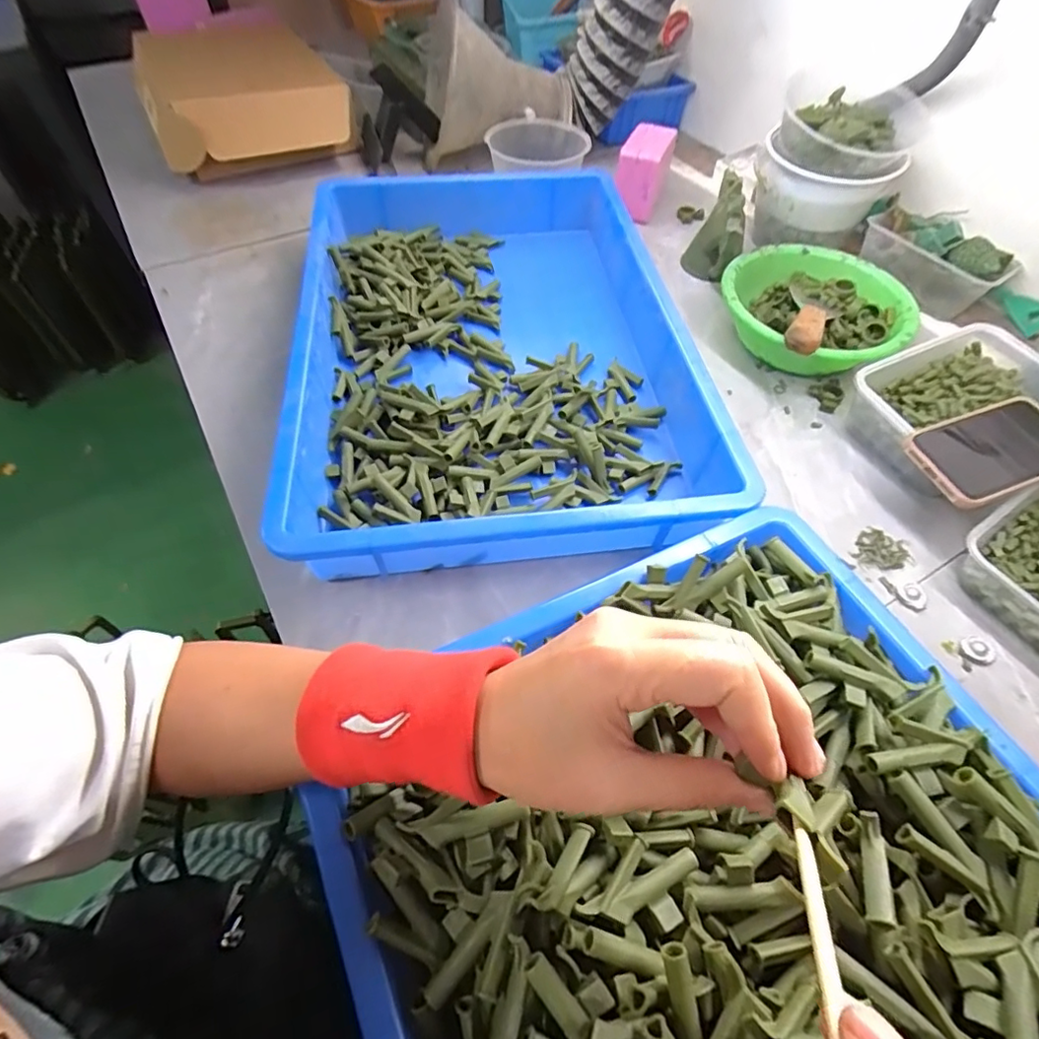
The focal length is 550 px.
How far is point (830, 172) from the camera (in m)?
0.630
